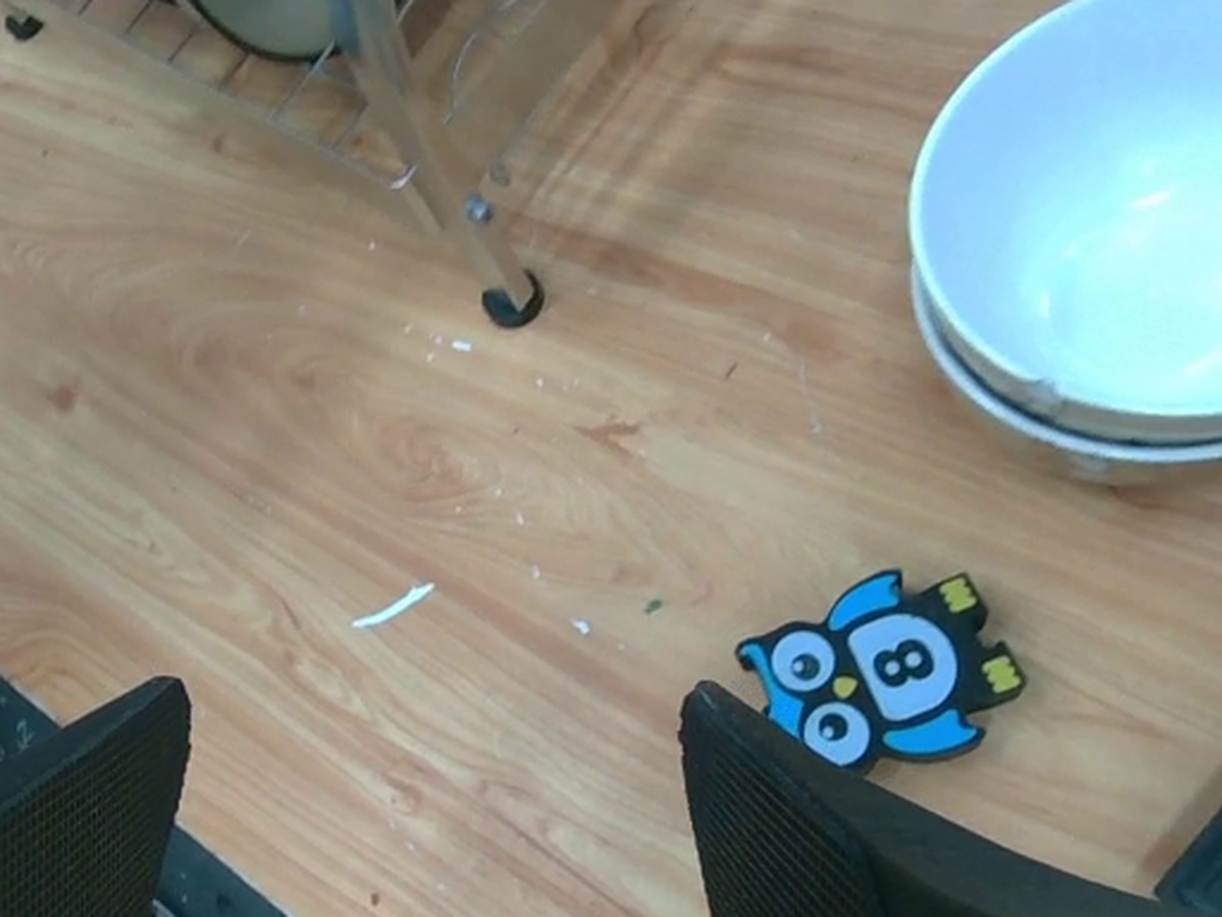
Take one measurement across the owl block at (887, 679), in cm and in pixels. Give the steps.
Physical size ≈ 5.1 cm
Endpoints: (845, 595), (928, 759)
Size in pixels = √((928 - 845)² + (759 - 595)²) = 184 px
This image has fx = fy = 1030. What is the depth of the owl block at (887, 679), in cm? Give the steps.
Depth = focal length × physical size / size in pixels = 1030 × 5.1 / 184 = 28.5 cm
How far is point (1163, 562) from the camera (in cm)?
29.0
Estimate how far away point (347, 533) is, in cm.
39.3
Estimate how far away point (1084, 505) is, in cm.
30.2
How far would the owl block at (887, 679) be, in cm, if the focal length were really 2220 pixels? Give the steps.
Depth = focal length × physical size / size in pixels = 2220 × 5.1 / 184 = 61.5 cm
